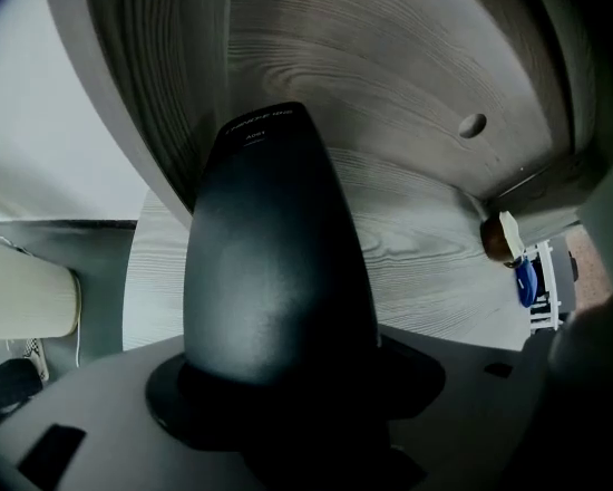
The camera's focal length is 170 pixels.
estimated depth of point (328, 140): 18.8 cm
closer one (point (219, 219), point (444, 215)): Point (219, 219)
closer: point (266, 383) or point (433, 318): Point (266, 383)
range to point (276, 350): 7.3 cm
3D dist point (433, 318) to point (219, 219): 24.4 cm
